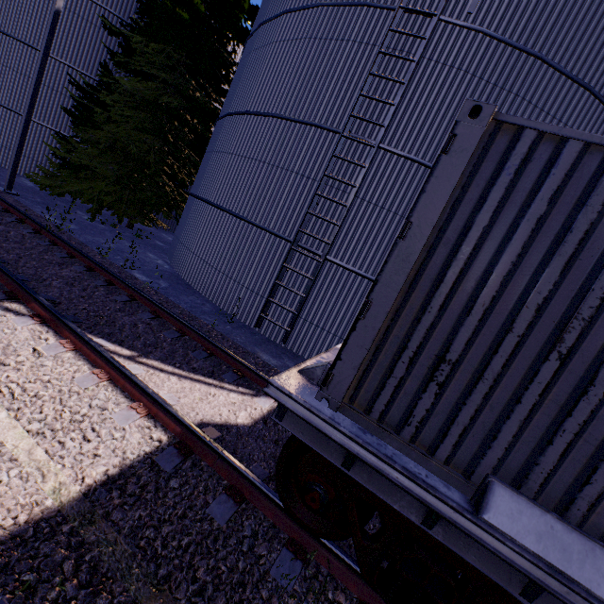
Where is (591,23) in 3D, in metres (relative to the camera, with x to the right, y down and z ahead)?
(6.61, -6.37, 6.90)

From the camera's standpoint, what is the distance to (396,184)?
25.2 feet

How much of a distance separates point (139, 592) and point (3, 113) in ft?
71.5

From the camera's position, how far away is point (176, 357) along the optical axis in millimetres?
5234

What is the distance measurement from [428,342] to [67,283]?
6786mm

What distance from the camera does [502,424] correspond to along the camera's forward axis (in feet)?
7.20

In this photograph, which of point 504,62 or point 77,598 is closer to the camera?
point 77,598

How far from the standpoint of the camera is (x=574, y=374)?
206cm

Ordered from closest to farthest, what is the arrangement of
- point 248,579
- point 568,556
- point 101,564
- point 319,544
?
point 568,556 < point 101,564 < point 248,579 < point 319,544

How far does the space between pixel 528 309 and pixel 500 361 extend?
1.38ft

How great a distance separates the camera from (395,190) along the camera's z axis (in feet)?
25.2

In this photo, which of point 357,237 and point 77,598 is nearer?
point 77,598

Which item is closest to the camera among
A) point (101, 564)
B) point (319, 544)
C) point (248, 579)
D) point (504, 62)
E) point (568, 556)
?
point (568, 556)

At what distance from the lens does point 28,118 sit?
10.7 meters

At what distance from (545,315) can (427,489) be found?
1.49m

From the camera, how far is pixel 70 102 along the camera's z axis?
1512cm

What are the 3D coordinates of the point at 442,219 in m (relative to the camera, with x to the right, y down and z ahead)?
(1.09, -0.64, 2.35)

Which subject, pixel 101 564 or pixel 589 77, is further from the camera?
pixel 589 77

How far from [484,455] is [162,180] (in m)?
15.1

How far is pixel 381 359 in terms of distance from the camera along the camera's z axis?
2543 mm

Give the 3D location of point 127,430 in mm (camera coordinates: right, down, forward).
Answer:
(-1937, 1433, 3359)

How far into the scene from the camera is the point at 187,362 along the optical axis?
522cm

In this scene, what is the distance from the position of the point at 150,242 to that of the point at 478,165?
14.6 meters
